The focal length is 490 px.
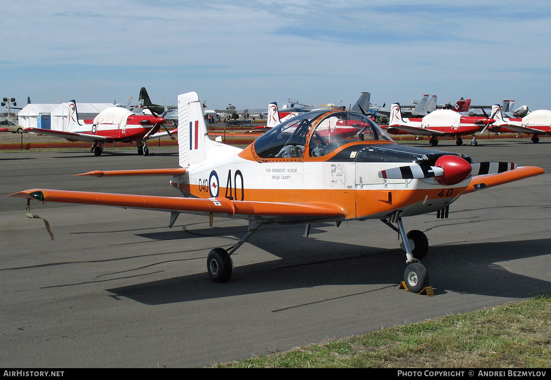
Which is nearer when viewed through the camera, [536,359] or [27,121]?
[536,359]

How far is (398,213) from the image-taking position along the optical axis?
591 cm

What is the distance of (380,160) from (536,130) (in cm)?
4532

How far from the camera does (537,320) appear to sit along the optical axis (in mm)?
4852

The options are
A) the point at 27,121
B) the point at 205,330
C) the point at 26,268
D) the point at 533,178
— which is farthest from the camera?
the point at 27,121

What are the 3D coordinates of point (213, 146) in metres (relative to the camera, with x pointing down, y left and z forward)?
(-0.80, 1.14, 9.10)

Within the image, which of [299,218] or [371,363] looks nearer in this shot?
[371,363]

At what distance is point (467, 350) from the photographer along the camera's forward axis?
4156 millimetres

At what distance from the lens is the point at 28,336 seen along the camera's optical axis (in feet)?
15.1

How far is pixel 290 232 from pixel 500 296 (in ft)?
15.0

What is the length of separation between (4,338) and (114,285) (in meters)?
1.76

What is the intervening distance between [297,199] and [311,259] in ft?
4.47

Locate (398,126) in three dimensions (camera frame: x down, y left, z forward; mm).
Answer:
(-5689, -11016, 44062)

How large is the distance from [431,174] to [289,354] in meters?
2.54

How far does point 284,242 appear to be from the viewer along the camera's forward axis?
880 cm

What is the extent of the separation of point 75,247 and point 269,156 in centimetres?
380

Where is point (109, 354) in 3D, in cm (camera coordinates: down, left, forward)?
(140, 141, 419)

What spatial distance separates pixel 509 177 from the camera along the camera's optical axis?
323 inches

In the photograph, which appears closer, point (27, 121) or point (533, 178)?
point (533, 178)

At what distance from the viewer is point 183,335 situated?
4637 millimetres

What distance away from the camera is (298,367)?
153 inches

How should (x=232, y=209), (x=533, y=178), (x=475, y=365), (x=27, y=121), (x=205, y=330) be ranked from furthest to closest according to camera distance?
(x=27, y=121)
(x=533, y=178)
(x=232, y=209)
(x=205, y=330)
(x=475, y=365)

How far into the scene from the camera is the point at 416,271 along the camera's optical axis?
229 inches
